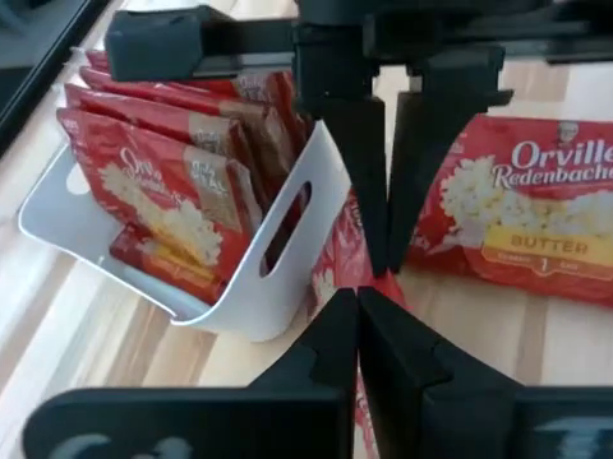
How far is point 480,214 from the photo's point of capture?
243 mm

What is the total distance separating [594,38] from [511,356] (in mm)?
167

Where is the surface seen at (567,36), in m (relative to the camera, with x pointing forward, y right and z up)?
(0.145, 0.094, 0.069)

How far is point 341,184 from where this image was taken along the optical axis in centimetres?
27.1

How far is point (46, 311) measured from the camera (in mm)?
363

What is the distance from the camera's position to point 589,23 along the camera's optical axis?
0.144m

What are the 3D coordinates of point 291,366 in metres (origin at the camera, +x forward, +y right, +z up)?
(0.065, -0.002, -0.021)

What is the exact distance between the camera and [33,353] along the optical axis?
1.132 ft

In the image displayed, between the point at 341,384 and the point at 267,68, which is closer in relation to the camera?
the point at 341,384

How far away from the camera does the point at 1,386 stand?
1.116 ft

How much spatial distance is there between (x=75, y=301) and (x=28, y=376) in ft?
0.221

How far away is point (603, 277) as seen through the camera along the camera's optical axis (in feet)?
0.709

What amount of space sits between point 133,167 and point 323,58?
153mm

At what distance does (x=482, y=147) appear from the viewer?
9.55 inches

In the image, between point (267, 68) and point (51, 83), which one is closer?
point (267, 68)

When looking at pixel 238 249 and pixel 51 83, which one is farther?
pixel 51 83

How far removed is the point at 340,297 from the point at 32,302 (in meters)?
0.379
